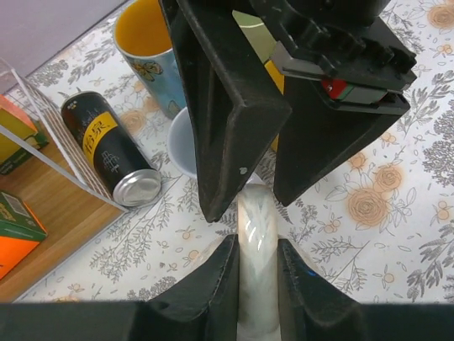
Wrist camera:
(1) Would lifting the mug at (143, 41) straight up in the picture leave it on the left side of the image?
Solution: yes
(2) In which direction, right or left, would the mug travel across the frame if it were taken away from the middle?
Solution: left
